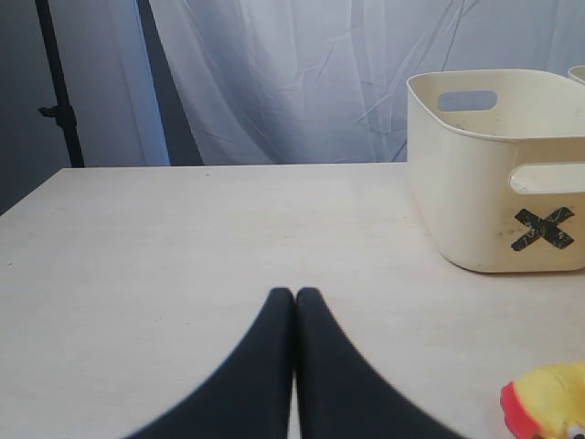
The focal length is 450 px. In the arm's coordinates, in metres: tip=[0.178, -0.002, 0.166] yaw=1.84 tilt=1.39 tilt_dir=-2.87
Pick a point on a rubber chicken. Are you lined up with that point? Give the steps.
Rubber chicken: at (543, 402)
Spot straight below the gripper: below the picture
Offset right in the picture ≈ 0.150 m
Offset up in the picture ≈ 0.087 m
Picture right, in the arm's axes = (cos(yaw), sin(yaw)) = (cos(1.84), sin(1.84)) = (-0.266, 0.964)
Picture up, in the arm's axes = (-sin(yaw), cos(yaw)) = (-0.964, -0.266)
Move = offset right · picture right + offset up · picture up = 0.150 · (-0.266, 0.964) + 0.087 · (-0.964, -0.266) = (-0.124, 0.121) m
New position = tip + move = (0.178, -0.002) + (-0.124, 0.121) = (0.054, 0.119) m
Length of the move = √((-0.124)² + 0.121²) = 0.173 m
Lined up (within 0.02 m)? 0.173 ≥ 0.02, so no
